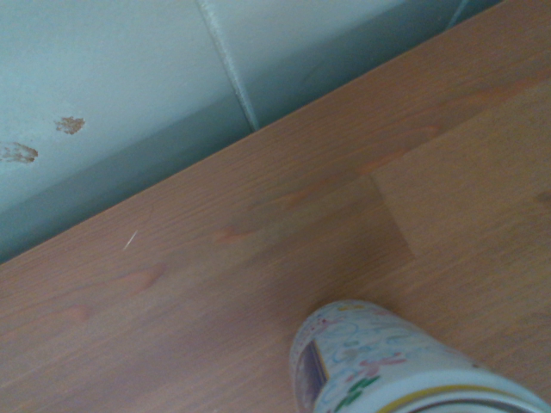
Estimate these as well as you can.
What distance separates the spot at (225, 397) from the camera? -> Around 24.4 centimetres.
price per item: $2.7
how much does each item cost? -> $2.7
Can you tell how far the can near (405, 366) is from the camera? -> Around 13.2 centimetres.
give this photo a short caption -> patterned container on a wooden surface
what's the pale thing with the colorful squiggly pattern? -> it's a rounded container, maybe a can or a cup, with a squiggly multicolored design.
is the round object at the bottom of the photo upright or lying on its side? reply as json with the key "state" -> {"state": "upright"}
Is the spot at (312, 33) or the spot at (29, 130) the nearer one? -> The spot at (29, 130).
